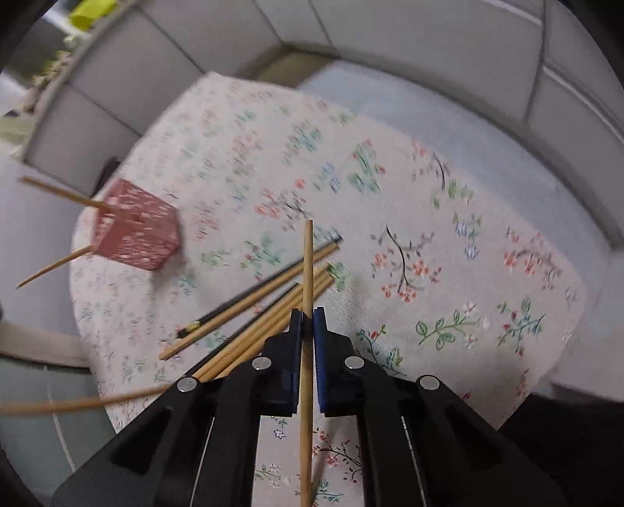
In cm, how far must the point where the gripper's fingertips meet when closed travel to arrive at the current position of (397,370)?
6.8

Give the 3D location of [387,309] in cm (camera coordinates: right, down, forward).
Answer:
(5.3, 3.4, 15.2)

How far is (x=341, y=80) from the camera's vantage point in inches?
27.51

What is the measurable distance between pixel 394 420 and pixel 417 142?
0.20 meters

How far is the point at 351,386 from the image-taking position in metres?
0.07

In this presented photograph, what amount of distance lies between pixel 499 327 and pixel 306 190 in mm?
188

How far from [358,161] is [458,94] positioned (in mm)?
601

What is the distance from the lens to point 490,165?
42.8 centimetres

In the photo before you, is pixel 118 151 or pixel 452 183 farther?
pixel 118 151

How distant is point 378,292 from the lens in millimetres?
158

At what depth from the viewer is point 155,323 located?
246 millimetres

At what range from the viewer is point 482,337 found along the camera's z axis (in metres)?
0.12

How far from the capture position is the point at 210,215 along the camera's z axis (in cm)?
25.2

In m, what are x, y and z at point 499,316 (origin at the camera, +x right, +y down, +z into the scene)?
(0.125, 0.038, 0.117)

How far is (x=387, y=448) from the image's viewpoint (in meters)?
0.04

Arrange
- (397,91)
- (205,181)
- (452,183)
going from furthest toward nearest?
(397,91)
(205,181)
(452,183)

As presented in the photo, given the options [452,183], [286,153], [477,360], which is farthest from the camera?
[286,153]

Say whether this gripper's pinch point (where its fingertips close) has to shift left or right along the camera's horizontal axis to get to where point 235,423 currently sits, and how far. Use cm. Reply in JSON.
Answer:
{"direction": "left", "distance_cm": 2.0}

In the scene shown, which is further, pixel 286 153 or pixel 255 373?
pixel 286 153

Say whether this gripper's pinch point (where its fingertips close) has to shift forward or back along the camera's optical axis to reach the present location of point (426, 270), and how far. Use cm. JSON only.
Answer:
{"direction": "forward", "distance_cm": 1.9}

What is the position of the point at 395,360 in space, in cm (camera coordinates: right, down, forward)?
(5.7, 6.7, 14.0)

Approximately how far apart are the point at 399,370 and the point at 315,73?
3.422ft

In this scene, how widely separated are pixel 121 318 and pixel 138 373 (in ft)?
0.33

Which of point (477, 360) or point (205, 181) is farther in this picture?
point (205, 181)

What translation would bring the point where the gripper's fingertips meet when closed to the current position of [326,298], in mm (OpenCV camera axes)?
(12, -8, 43)

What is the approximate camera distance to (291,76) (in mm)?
823

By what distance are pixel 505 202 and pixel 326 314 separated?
0.531 ft
